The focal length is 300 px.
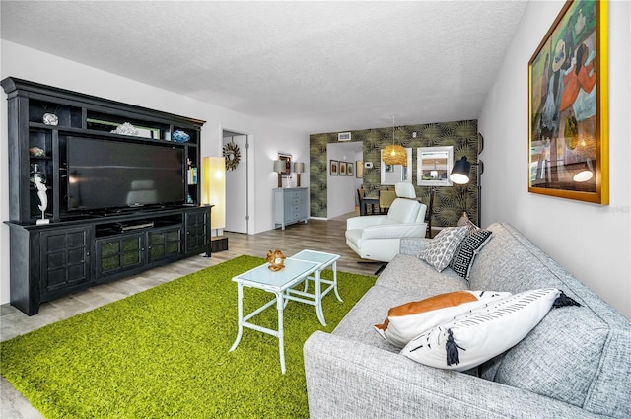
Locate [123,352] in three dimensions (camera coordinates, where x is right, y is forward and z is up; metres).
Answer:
(-1.26, 1.96, -0.94)

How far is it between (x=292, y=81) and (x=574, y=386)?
4.03 metres

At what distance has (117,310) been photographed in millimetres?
2600

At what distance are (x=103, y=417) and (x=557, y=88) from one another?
274 cm

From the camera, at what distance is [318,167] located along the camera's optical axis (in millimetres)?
8602

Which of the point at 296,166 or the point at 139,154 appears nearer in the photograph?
the point at 139,154

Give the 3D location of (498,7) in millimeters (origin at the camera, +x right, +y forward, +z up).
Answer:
(1430, 2332, 1581)

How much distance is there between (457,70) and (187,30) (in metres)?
3.03

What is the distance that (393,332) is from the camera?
1.08m

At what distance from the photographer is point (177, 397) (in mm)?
1540

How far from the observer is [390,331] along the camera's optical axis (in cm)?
110

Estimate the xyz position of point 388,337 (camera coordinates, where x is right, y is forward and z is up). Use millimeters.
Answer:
(279, 1133, -487)

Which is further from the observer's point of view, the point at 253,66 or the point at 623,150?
the point at 253,66

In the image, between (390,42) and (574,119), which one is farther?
(390,42)

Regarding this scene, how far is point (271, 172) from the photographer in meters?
7.03

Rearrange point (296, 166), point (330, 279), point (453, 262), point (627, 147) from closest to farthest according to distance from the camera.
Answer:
1. point (627, 147)
2. point (453, 262)
3. point (330, 279)
4. point (296, 166)

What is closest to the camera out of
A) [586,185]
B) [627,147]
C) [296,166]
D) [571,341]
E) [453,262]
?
[571,341]

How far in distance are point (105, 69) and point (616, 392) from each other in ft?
15.8

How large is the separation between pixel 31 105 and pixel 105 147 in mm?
697

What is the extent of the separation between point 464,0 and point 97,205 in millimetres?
4017

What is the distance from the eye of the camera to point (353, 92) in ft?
14.8

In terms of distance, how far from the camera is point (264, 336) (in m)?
2.15

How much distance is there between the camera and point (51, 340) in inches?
82.7
